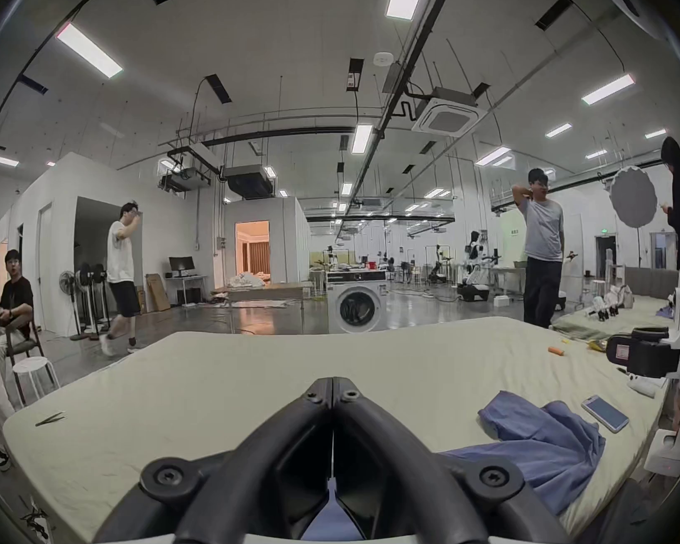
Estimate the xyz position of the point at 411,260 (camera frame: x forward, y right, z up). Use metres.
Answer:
(8.899, 2.790, 0.451)

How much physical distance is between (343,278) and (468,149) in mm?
7603

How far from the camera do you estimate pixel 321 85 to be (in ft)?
15.243

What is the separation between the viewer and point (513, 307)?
150.47 inches

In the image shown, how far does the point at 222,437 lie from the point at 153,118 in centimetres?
801.3

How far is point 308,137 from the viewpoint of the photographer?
7.298 meters

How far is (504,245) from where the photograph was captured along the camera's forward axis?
506.9cm

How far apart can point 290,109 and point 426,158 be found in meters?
5.975

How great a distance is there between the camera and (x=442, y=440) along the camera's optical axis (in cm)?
37.5

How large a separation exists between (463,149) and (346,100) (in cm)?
429.6

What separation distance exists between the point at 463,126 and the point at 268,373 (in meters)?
4.618

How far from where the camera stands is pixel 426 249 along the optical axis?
8898mm

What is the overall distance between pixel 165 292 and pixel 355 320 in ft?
16.409

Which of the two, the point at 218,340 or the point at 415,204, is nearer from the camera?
the point at 218,340

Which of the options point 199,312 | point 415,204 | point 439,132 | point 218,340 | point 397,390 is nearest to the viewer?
point 397,390

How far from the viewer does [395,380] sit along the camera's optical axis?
66.8 centimetres

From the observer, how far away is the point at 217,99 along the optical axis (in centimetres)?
451.2

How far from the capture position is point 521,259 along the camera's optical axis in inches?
173.89

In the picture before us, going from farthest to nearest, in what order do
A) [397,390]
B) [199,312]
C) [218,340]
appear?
1. [199,312]
2. [218,340]
3. [397,390]

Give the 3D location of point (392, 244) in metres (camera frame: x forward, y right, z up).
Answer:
(8.936, 2.051, 1.056)

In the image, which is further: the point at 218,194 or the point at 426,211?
the point at 426,211

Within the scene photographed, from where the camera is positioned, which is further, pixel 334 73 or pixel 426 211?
pixel 426 211

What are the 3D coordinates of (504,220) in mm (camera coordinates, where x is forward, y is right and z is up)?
(5103, 4284, 1351)
